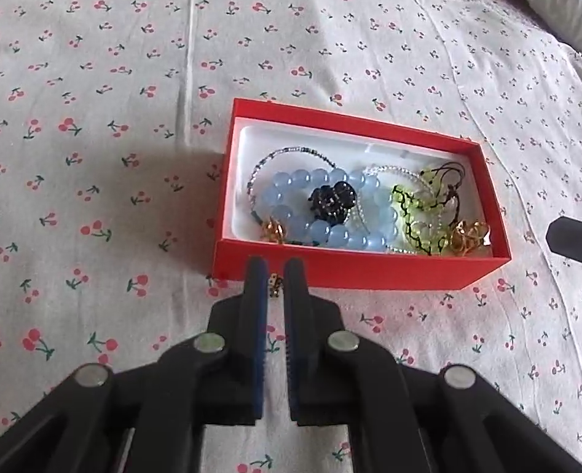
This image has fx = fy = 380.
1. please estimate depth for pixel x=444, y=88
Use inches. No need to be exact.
15 in
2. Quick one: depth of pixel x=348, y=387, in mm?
75 mm
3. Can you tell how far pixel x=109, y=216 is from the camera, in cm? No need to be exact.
21 cm
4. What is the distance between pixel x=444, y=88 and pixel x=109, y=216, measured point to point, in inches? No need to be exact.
14 in
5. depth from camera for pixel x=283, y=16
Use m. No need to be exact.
0.32 m
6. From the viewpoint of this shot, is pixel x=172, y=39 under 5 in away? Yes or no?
no
